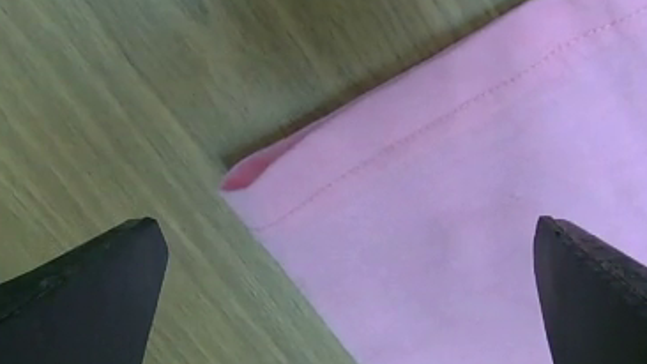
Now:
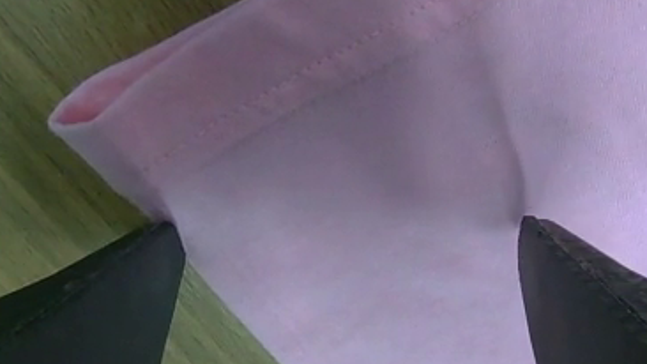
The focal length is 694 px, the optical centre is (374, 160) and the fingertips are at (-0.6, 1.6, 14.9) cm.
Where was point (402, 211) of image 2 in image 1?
[451, 250]
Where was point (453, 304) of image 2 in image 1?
[493, 323]
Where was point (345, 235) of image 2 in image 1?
[412, 269]
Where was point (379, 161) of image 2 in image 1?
[434, 214]
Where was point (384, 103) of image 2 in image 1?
[437, 172]
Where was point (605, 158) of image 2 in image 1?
[596, 208]
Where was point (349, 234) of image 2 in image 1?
[414, 268]
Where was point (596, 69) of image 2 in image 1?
[584, 145]
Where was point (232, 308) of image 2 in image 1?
[331, 328]
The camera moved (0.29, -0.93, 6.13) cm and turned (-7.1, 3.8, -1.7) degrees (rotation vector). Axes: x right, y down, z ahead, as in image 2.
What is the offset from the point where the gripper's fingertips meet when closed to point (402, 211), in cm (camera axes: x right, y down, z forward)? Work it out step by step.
Same point in image 1: (451, 250)
Lens distortion: small
With the camera's turn undone = (451, 250) rotated by (7.1, -3.8, 1.7) degrees = (403, 165)
Shift in y = 165 - 211 = -46 px
Pixels from centre = 165 - 160 = 5 px
Depth = (focal length * move down - pixels from centre * move ahead) / shift = (694 * (-0.93) - 5 * 6.13) / (-46) = (-645.42 - 30.65) / (-46) = -676.07 / (-46) = 14.7 cm
Right of the camera = (x - centre x) * depth / focal length = (402 - 374) * 14.7 / 694 = 0.6 cm
Down from the camera = (y - centre y) * depth / focal length = (211 - 160) * 14.7 / 694 = 1.1 cm
From the fingertips = (right, down, depth) - fingertips = (0.6, 1.1, 14.7) - (-0.6, 1.6, 14.9) = (1.2, -0.5, -0.2) cm
Between the fingers? yes
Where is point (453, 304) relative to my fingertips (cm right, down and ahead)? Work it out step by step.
Same point in image 1: (493, 323)
Lens distortion: small
With the camera's turn undone = (493, 323) rotated by (7.1, -3.8, 1.7) degrees = (441, 236)
Shift in y = 236 - 304 = -68 px
Pixels from centre = 236 - 160 = 76 px
Depth = (focal length * move down - pixels from centre * move ahead) / shift = (694 * (-0.93) - 76 * 6.13) / (-68) = (-645.42 - 465.88) / (-68) = -1111.3 / (-68) = 16.3 cm
Right of the camera = (x - centre x) * depth / focal length = (453 - 374) * 16.3 / 694 = 1.9 cm
Down from the camera = (y - centre y) * depth / focal length = (304 - 160) * 16.3 / 694 = 3.4 cm
From the fingertips = (right, down, depth) - fingertips = (1.9, 3.4, 16.3) - (-0.6, 1.6, 14.9) = (2.5, 1.8, 1.4) cm
Between the fingers? no
